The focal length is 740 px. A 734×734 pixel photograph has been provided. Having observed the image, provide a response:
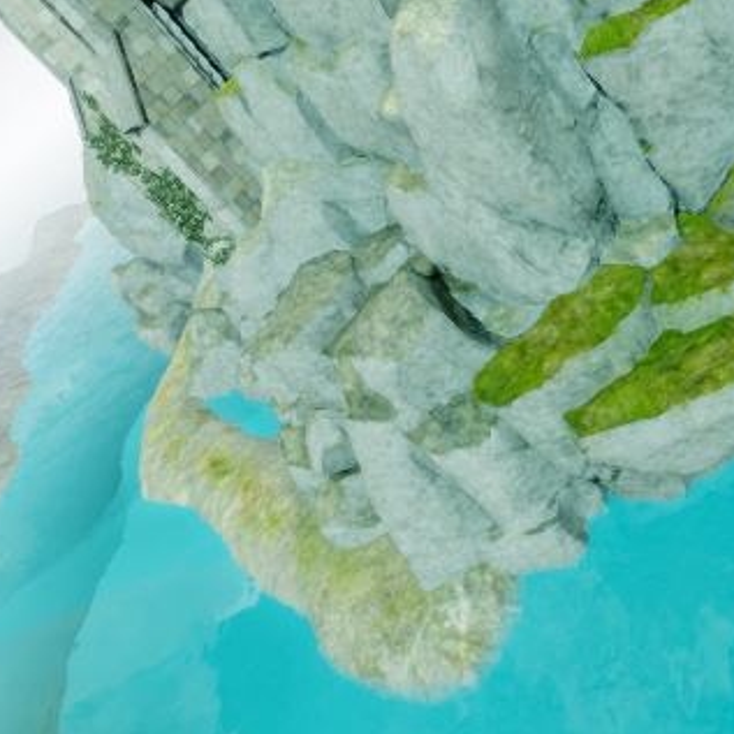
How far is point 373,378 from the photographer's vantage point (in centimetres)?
1289

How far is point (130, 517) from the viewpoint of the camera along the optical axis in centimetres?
2848

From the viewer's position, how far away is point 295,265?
18053mm

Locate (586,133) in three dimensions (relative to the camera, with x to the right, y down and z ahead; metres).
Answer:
(3.70, -3.89, 12.02)

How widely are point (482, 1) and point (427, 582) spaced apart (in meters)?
10.1

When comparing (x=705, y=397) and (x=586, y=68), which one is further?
(x=586, y=68)

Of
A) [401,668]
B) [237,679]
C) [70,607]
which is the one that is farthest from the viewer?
[70,607]

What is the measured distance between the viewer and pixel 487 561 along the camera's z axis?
13.7 meters

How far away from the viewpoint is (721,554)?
11707 mm

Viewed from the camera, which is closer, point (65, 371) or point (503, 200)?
point (503, 200)

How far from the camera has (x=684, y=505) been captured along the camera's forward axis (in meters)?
12.5

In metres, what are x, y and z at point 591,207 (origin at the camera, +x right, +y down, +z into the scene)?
(3.81, -2.69, 12.14)

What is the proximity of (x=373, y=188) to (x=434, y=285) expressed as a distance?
4.89 meters

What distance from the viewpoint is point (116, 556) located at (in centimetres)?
2736

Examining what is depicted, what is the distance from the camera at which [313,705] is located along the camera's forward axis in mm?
15250

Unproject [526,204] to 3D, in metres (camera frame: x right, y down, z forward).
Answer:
(2.67, -2.67, 11.98)

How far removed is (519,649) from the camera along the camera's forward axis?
12.7m

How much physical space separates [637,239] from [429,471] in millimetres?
5385

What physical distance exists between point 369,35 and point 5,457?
33.9 m

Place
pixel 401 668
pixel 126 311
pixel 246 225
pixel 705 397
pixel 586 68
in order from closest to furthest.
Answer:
1. pixel 705 397
2. pixel 586 68
3. pixel 401 668
4. pixel 246 225
5. pixel 126 311

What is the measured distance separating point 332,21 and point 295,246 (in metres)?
5.07

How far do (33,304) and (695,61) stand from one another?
217 ft
